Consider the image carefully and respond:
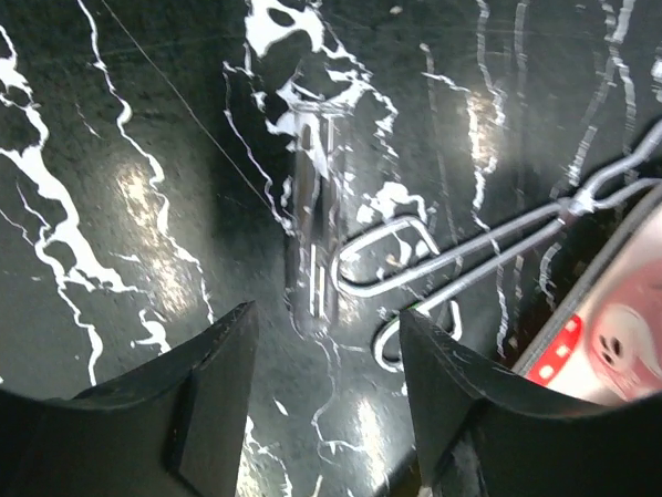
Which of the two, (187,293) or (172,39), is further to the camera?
(187,293)

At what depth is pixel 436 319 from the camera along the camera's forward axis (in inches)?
8.53

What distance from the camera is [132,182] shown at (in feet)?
0.545

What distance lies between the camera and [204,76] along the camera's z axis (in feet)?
0.519

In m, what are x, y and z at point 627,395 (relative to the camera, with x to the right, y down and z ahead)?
(0.151, 0.075, 0.214)

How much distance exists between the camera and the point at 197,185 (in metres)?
0.171

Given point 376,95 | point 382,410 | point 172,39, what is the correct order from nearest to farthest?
point 172,39 → point 376,95 → point 382,410

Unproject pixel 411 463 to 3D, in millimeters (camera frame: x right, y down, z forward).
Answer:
(48, 128, 252)

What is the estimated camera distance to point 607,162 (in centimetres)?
20.4

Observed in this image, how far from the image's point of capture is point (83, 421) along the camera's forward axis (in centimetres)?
4.4

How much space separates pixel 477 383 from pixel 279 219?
4.70 inches

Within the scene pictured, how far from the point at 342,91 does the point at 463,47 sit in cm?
5.2

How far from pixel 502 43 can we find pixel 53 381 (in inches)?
9.39

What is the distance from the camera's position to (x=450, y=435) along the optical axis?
3.42 inches

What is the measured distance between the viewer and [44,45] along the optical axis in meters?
0.146

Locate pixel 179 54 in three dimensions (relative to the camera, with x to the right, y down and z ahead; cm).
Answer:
(-5.3, -6.9, 15.4)

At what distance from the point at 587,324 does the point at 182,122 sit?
22.5 centimetres

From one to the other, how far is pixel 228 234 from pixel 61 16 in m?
0.092

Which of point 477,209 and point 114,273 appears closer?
point 114,273

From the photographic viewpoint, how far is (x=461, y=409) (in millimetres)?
80

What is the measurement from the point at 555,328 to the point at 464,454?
0.162 meters

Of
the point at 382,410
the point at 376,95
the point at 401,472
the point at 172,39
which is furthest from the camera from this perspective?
the point at 401,472

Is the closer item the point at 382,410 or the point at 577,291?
the point at 577,291
